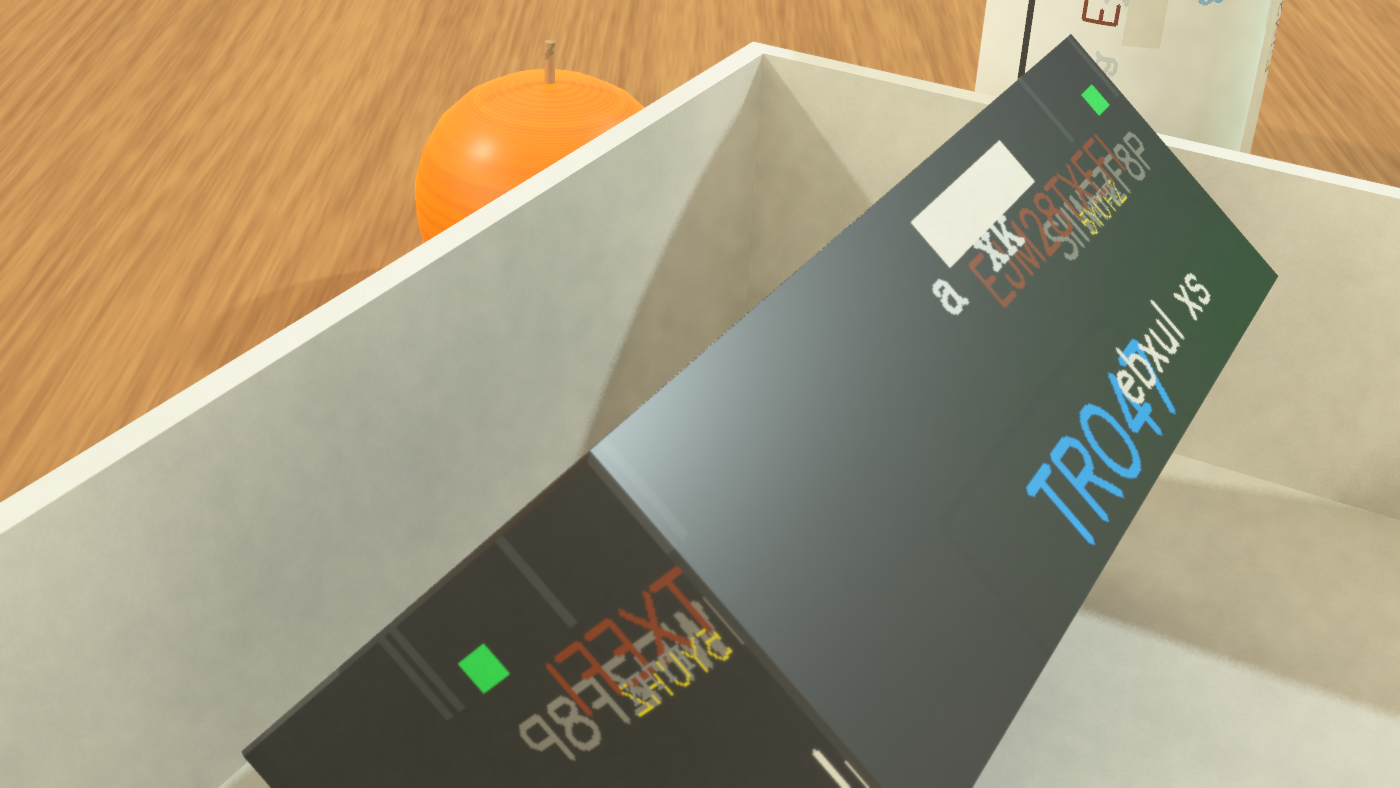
As far as I can tell, pixel (610, 187) is 36.5 cm from the camera.
As far as I can tell, pixel (887, 83) is 40.2 cm from the camera.
As far as I can tell, the box near (834, 495) is 21.9 cm from the camera.
